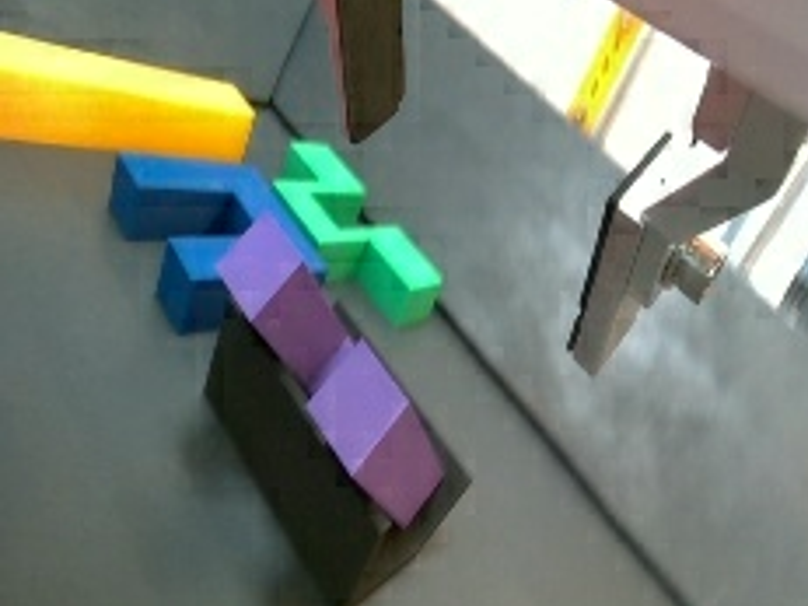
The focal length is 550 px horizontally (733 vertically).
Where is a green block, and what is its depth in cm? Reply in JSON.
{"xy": [393, 271], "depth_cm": 43.1}
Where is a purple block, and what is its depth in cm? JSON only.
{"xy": [358, 408], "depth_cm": 21.2}
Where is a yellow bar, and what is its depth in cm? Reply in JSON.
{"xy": [47, 92], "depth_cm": 34.4}
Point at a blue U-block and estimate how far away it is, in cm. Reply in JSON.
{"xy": [201, 208], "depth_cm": 36.5}
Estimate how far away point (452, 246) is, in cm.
50.3
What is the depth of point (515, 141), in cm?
53.4
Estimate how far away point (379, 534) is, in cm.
22.7
